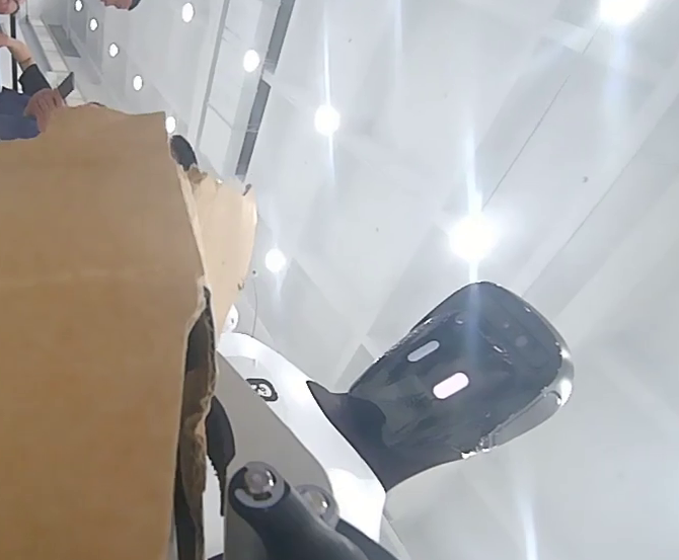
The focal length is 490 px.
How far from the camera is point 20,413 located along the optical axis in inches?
2.15

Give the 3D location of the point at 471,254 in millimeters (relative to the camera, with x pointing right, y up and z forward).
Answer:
(1064, 191, 4527)

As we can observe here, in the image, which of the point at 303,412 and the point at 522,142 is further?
the point at 522,142

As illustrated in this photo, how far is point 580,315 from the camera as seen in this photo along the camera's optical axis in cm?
403.2

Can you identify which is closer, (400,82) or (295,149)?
(400,82)

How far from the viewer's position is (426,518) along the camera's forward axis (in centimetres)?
442.0

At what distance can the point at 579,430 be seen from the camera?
12.696ft

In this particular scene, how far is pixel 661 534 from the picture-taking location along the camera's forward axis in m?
3.50

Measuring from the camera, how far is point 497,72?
4286 millimetres

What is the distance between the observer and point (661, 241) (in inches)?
148.09

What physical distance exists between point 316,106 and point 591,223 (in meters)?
2.63

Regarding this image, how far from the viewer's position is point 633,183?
3924 mm

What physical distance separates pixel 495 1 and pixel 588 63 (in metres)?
0.82

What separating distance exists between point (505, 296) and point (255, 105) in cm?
545.1

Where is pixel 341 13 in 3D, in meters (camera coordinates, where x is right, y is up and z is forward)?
(-0.010, 2.428, 4.937)

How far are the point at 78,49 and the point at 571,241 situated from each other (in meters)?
6.42

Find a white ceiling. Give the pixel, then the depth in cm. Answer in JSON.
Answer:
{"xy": [644, 219], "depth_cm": 386.3}

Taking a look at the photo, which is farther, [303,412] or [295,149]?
[295,149]
